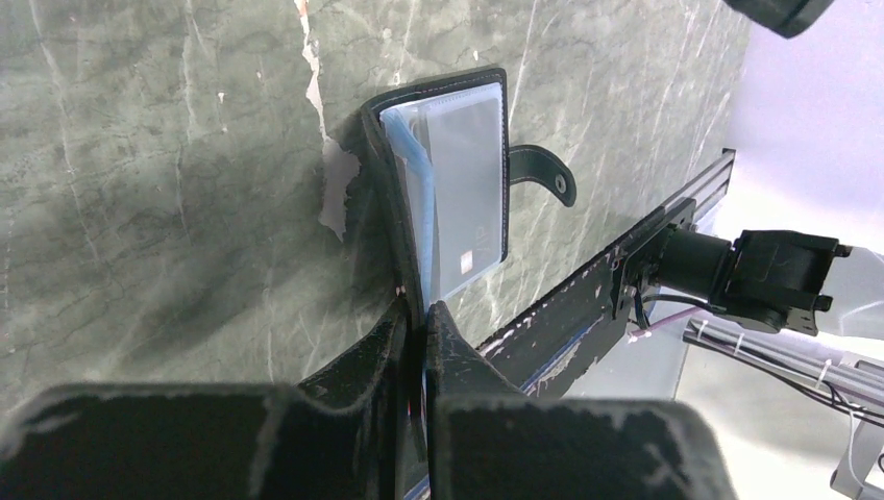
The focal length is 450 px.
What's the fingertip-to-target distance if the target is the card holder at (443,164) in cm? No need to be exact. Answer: 6 cm
